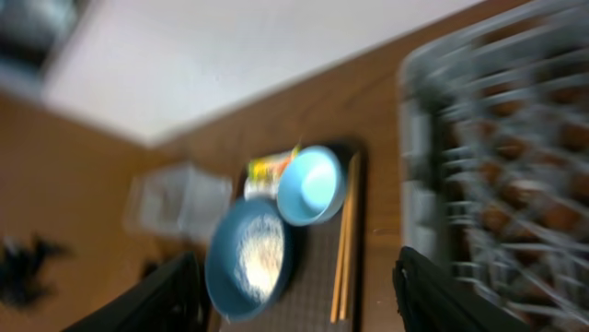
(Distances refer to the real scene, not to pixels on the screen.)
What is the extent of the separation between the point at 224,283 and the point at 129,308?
1.767 ft

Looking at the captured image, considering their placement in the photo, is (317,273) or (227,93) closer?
(317,273)

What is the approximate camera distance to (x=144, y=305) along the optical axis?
0.211 ft

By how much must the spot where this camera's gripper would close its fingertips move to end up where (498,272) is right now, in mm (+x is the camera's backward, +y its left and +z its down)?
(-203, -209, 74)

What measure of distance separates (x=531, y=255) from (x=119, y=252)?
3.723 feet

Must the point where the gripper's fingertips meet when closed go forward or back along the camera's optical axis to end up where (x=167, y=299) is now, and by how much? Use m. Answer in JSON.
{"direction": "back", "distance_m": 0.021}

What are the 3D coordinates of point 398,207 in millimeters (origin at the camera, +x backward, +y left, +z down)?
(-408, -146, 59)

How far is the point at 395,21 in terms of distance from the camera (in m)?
0.48

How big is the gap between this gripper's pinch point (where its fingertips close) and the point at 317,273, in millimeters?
389

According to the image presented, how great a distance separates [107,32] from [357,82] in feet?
1.70

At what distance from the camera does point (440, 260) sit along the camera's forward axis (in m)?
0.32

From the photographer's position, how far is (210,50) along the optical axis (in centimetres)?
61.1

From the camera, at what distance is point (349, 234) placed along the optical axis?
438 millimetres

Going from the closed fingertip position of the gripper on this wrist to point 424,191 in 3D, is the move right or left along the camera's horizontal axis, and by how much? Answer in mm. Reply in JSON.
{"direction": "right", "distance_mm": 145}

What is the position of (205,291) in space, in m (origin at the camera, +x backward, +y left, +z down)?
(-0.612, 0.177, 0.261)

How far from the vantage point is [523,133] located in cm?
32.5

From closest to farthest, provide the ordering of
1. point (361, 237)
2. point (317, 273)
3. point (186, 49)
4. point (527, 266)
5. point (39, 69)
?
1. point (527, 266)
2. point (361, 237)
3. point (317, 273)
4. point (186, 49)
5. point (39, 69)

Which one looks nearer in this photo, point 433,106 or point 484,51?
point 484,51

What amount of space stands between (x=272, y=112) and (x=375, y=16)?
29.8 cm

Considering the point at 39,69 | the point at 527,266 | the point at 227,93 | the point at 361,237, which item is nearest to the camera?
the point at 527,266

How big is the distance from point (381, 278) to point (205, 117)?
70.0cm

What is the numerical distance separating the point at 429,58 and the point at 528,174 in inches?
6.58

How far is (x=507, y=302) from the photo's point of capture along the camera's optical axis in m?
0.28

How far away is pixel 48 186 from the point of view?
950mm

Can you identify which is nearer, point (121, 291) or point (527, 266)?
point (527, 266)

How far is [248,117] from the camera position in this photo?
2.455 ft

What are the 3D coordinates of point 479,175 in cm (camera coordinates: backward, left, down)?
(-34.5, -21.8, 1.3)
